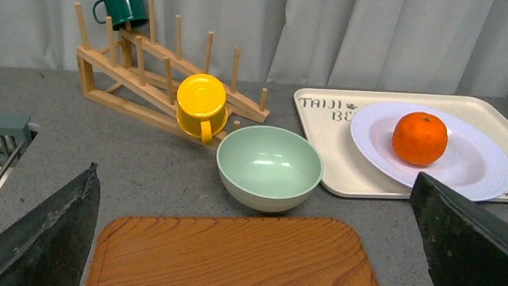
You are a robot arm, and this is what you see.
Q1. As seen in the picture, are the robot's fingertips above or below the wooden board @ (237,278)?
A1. above

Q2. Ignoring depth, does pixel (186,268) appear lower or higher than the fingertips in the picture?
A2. lower

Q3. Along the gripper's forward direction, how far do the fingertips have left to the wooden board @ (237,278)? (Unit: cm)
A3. 17.2 cm

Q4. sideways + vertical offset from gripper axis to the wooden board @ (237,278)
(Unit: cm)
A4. right by 1.0 cm / down by 27.6 cm

